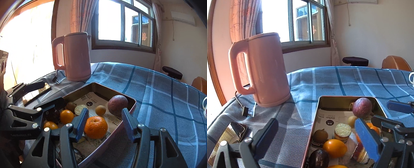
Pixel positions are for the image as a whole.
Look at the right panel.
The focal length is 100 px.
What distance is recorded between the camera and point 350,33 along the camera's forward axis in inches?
84.94

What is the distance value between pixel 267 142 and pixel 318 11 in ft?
8.255

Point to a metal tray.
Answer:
(313, 134)

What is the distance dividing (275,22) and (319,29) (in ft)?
4.197

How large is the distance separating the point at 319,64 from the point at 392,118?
1893 mm

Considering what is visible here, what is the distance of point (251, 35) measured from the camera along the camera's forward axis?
694 mm

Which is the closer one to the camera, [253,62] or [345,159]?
[345,159]

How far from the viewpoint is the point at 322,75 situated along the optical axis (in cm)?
41.4

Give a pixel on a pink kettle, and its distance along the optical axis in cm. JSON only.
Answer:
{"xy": [265, 71], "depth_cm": 27.3}

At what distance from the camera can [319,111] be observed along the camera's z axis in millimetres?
247

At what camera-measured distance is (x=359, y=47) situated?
7.113 ft

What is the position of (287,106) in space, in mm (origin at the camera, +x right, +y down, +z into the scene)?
(-68, 67, 286)

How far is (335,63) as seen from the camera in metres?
2.408

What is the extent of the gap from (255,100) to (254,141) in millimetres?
271

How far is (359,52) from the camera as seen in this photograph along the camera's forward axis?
2.220 metres

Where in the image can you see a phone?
[229,138]

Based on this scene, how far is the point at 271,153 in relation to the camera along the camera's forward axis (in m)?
0.142

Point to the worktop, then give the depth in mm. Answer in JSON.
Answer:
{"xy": [335, 80], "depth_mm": 394}

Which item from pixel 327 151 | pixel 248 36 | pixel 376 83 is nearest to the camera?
pixel 327 151

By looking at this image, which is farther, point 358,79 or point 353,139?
point 358,79

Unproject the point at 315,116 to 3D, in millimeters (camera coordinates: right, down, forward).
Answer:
(9, 62, 179)
